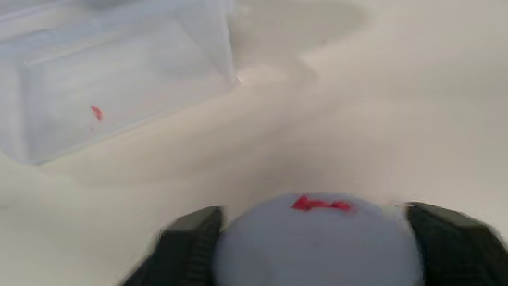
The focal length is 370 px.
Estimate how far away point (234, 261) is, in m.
0.08
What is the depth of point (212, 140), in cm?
14.5
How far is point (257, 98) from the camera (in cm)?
16.3
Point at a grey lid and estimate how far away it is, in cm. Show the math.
Pixel: (316, 266)
Opposite edges: (215, 276), (422, 276)
Span in pixels = 422 - 215 = 207 px
Actual span ~ 4.5 cm
Distance from the camera = focal length * actual span / span in pixels = 370 * 4.5 / 207 = 8.0 cm
